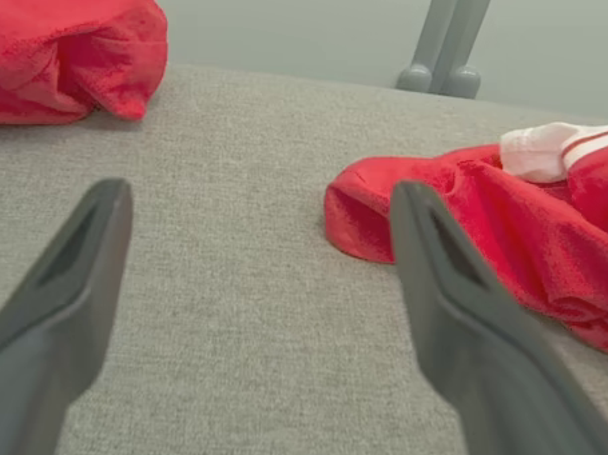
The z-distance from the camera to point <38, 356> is 76 mm.
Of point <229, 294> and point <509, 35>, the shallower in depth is point <229, 294>.
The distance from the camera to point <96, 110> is 318 mm.
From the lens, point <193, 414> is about 202 mm away.
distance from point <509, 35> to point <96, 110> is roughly 576 mm
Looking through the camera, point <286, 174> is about 308 mm away.
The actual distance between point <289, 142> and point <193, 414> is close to 166 mm.
